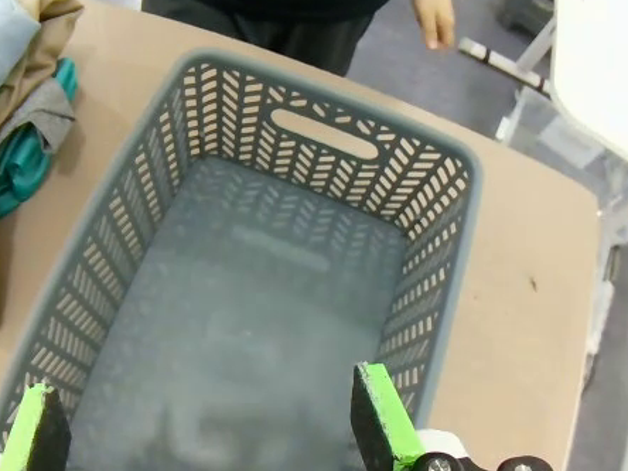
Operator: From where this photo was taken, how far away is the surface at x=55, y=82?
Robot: roughly 14.8 inches
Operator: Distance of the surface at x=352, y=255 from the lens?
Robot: roughly 16.8 inches
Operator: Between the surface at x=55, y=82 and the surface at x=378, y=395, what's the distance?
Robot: roughly 15.2 inches
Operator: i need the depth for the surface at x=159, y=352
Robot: roughly 14.5 inches
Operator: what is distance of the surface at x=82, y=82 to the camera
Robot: roughly 17.9 inches
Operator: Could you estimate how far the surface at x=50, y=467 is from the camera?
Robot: roughly 3.9 inches
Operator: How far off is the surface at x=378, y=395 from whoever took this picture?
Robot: roughly 4.4 inches
